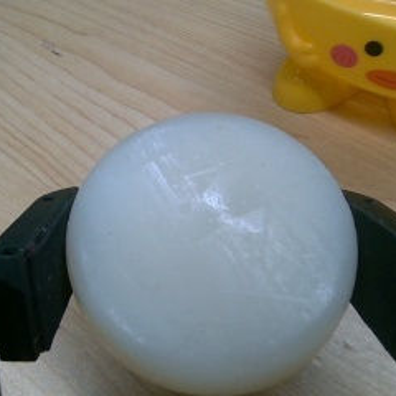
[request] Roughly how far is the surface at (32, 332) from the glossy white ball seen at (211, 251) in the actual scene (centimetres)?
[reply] 3.8
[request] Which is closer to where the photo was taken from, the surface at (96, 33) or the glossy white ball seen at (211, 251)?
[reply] glossy white ball seen at (211, 251)
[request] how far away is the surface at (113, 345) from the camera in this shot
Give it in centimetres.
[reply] 6.8
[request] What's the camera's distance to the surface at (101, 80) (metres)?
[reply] 0.182
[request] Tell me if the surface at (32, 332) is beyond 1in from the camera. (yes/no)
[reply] Yes
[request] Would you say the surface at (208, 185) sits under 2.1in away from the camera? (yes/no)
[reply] No
